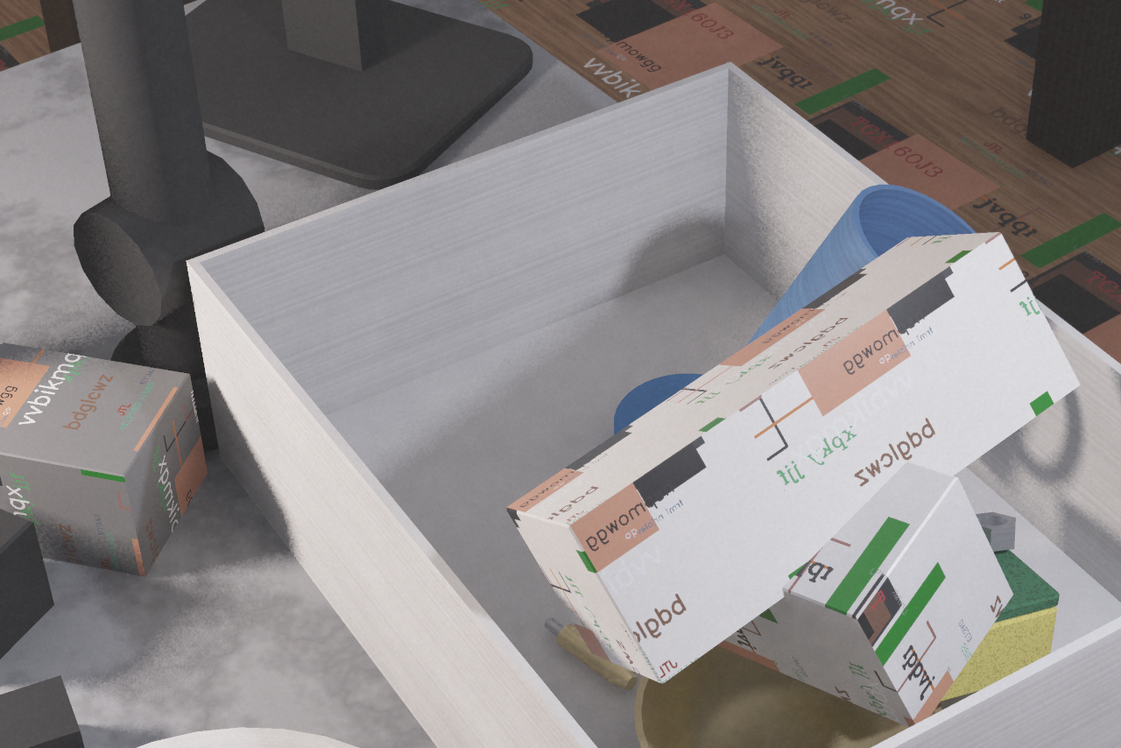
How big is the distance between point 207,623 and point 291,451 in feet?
0.30

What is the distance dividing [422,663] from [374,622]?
4.8 cm

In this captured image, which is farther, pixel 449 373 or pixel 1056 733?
pixel 449 373

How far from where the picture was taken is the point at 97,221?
3.336 feet

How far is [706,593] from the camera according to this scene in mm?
806

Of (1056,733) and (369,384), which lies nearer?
(1056,733)

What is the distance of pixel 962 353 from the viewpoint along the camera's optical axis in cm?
83.9

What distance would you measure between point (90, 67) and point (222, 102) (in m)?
0.34

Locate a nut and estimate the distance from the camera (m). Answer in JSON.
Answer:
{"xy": [998, 530], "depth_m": 0.915}

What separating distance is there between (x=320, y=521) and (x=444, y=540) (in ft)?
0.26

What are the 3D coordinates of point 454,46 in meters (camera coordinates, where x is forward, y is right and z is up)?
(1.349, -0.065, 0.199)

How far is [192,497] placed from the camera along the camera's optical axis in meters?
1.06

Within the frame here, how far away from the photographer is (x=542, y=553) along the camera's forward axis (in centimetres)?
84.5

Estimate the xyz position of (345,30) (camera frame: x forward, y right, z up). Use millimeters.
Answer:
(1318, -128, 204)

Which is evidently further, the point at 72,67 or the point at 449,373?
the point at 72,67

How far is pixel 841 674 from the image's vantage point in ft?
2.77

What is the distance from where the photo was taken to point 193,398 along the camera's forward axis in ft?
3.42

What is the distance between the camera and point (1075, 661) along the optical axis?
813 millimetres
